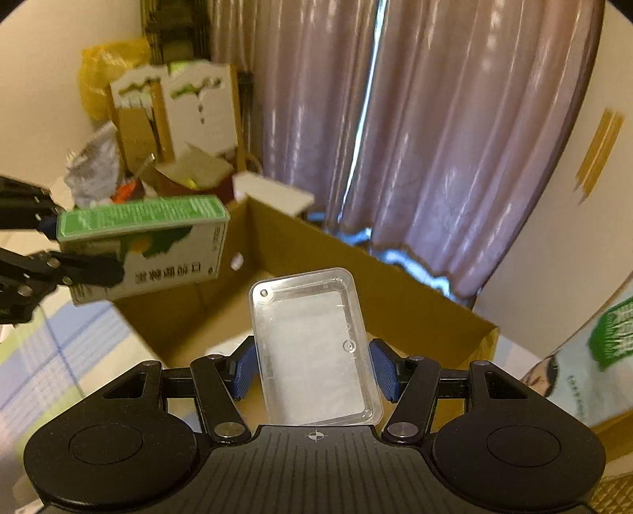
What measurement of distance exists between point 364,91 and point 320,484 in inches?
52.37

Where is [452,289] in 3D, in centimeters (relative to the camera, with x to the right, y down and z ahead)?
(70.1, 8.3, 141.6)

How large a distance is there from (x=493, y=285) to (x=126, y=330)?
1280 millimetres

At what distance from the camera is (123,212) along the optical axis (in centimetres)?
13.9

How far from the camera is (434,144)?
42.95 inches

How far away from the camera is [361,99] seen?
3.636ft

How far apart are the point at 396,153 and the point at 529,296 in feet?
2.730

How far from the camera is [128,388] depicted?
0.069 meters

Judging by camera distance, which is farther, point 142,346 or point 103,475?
point 142,346

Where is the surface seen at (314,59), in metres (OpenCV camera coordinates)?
(-0.008, -0.966, 1.079)

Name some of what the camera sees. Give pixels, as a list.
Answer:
- table [48, 356]

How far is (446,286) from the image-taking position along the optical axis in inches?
56.84

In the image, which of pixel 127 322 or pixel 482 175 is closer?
pixel 127 322

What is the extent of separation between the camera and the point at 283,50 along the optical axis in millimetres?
1118

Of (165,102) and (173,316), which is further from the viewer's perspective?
(165,102)

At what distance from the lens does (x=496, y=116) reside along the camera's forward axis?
0.827 metres

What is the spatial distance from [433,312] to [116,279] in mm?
284

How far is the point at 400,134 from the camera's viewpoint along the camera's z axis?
3.702ft
